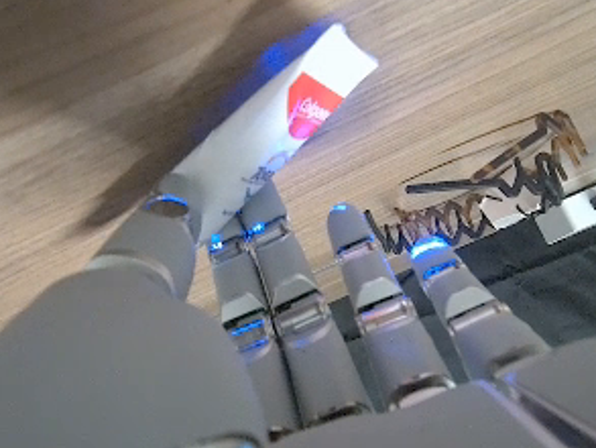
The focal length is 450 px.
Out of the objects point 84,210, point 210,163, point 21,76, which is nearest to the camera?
point 21,76

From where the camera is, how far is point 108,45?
11.4 cm

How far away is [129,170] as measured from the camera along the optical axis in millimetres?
163

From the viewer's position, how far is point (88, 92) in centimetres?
12.3

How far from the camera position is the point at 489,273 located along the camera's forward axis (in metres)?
0.81

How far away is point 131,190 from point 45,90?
6.2cm

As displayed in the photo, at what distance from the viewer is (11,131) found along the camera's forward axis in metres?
0.12

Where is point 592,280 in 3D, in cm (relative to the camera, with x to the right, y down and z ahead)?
(47.1, 9.3, 82.6)

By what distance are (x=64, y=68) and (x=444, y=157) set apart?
25.3 centimetres

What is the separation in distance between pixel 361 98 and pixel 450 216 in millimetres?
263

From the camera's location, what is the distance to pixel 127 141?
0.488 ft

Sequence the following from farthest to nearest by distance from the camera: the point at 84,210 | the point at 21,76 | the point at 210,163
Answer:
the point at 84,210 → the point at 210,163 → the point at 21,76

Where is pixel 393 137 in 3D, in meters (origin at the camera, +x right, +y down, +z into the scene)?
(0.045, -0.038, 0.249)

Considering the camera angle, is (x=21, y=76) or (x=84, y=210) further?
(x=84, y=210)

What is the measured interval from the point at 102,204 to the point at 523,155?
266 mm

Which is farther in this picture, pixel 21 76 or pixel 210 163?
pixel 210 163

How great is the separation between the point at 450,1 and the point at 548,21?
0.07m

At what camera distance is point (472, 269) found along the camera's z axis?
81.6cm

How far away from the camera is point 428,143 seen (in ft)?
0.92

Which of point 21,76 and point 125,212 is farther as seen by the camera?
point 125,212

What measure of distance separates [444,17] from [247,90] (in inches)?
2.85

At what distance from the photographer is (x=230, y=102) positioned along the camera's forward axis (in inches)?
6.14

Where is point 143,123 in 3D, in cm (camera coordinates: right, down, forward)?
(-5.1, -2.9, 14.5)
